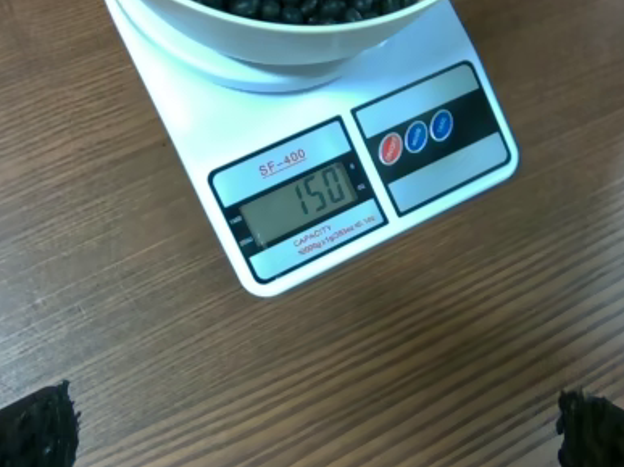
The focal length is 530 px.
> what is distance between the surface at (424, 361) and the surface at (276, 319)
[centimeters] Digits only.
7.7
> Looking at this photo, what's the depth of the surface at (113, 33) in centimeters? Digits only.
25.6
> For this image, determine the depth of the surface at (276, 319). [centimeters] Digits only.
25.1
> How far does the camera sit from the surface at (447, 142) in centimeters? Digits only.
25.3
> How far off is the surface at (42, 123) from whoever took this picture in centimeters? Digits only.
24.7
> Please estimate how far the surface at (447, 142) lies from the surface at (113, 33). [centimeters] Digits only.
17.0
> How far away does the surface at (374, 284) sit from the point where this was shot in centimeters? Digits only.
26.0
